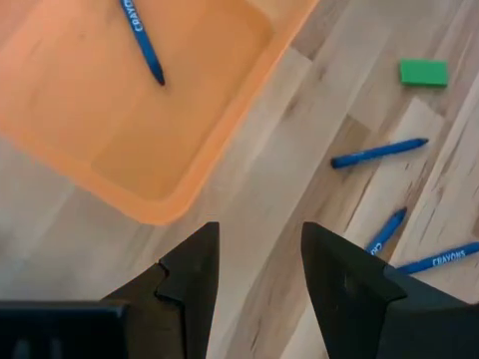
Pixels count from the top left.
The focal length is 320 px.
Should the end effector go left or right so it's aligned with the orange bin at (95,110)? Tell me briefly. Left, as far as I can tell.
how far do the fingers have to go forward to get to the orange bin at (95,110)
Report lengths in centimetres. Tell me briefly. Around 12.1 centimeters forward.
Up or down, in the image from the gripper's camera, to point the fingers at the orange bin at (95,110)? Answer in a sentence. That's a move up.
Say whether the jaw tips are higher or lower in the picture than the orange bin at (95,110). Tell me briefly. In the picture, the jaw tips appear lower than the orange bin at (95,110).
